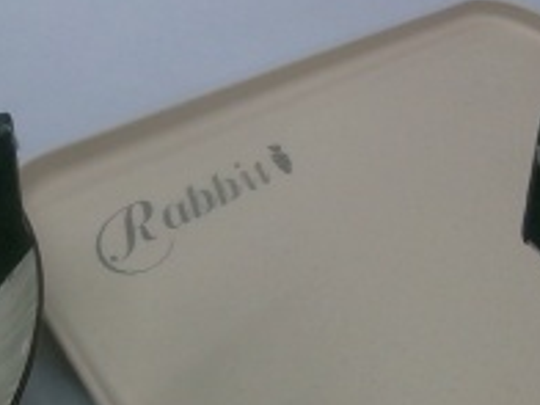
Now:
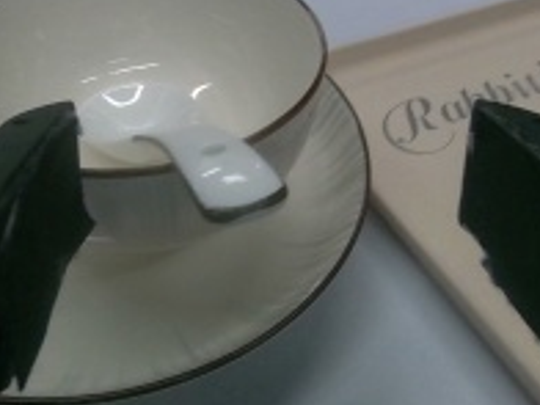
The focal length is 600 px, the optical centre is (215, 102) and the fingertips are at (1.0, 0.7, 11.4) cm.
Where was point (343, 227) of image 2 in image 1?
[1, 401]
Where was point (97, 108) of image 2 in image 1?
out of view
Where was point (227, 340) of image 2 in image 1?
out of view
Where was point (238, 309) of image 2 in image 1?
out of view
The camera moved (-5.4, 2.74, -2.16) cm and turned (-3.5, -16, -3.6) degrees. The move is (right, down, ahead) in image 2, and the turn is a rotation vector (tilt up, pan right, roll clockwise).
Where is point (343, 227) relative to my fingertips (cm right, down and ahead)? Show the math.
Match in image 1: (1, 401)
Lens distortion: small
Corrected for the turn = (1, 401) rotated by (3.5, 16, 3.6) degrees = (165, 333)
Parallax in x = 165 - 343 = -178 px
Pixels from centre = 165 - 215 = -50 px
Depth = (focal length × move right - pixels from centre × move ahead) / parallax = (600 × (-5.4) - (-50) × (-2.16)) / (-178) = (-3240 - 108) / (-178) = -3348 / (-178) = 18.8 cm
Right of the camera = (x - centre x) × depth / focal length = (343 - 215) × 18.8 / 600 = 4.0 cm
Down from the camera = (y - centre y) × depth / focal length = (227 - 102) × 18.8 / 600 = 3.9 cm
From the fingertips = (right, down, depth) - fingertips = (4.0, 3.9, 18.8) - (1.0, 0.7, 11.4) = (3.0, 3.2, 7.4) cm
Between the fingers? no
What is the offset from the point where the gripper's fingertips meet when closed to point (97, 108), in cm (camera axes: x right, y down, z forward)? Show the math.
Match in image 1: out of view, so can't triangulate
Depth ≈ 21.6 cm
Right of the camera = (x - centre x) × depth / focal length = (97 - 215) × 21.6 / 600 = -4.2 cm
Down from the camera = (y - centre y) × depth / focal length = (108 - 102) × 21.6 / 600 = 0.2 cm
From the fingertips = (right, down, depth) - fingertips = (-4.2, 0.2, 21.6) - (1.0, 0.7, 11.4) = (-5.2, -0.5, 10.2) cm
Between the fingers? no
